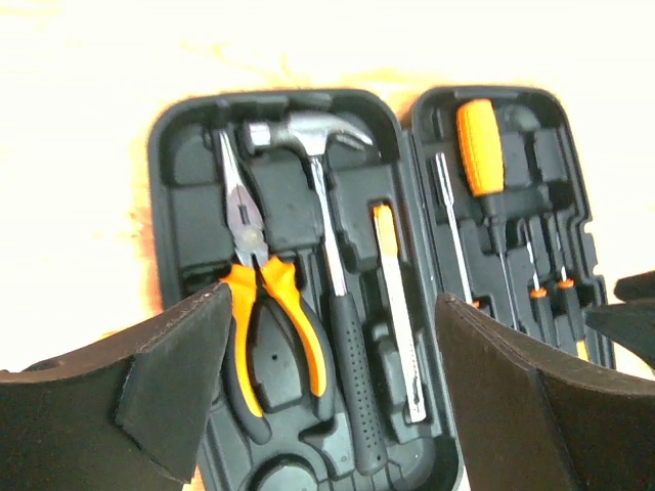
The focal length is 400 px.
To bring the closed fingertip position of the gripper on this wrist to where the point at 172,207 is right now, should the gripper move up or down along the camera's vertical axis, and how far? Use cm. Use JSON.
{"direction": "up", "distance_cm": 3.9}

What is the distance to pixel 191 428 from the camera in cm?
11.1

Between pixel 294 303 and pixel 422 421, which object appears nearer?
pixel 294 303

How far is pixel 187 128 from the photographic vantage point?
0.696 ft

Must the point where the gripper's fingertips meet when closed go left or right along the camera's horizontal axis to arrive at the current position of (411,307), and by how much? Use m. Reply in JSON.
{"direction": "right", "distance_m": 0.048}

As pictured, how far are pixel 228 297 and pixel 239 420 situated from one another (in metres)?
0.088

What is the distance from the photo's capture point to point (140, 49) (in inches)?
8.60

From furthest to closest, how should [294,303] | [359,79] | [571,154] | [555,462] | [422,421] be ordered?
[571,154] > [359,79] > [422,421] > [294,303] > [555,462]

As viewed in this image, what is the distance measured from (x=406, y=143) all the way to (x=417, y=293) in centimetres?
9.0

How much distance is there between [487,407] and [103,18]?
256 mm

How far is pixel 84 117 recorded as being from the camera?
205mm

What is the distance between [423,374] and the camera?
9.45 inches

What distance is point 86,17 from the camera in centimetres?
20.9

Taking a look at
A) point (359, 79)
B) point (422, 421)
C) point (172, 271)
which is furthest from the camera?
point (359, 79)

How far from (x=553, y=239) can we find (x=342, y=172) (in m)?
0.173

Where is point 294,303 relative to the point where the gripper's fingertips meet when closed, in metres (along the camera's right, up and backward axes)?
(-0.020, -0.010, -0.065)

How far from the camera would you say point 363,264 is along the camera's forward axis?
0.234 m

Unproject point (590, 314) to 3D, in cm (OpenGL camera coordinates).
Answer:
(14.4, -3.7, -22.3)

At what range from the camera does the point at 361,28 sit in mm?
274

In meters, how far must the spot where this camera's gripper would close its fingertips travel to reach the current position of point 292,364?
0.083

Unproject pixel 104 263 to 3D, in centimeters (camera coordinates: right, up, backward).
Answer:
(-11.8, -0.7, -20.4)

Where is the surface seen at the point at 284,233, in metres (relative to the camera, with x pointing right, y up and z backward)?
(-0.026, 0.008, -0.213)

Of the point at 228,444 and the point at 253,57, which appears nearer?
the point at 228,444

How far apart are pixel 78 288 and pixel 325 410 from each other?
14.3 cm

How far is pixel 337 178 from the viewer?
0.229m

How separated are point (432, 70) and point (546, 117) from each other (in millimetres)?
96
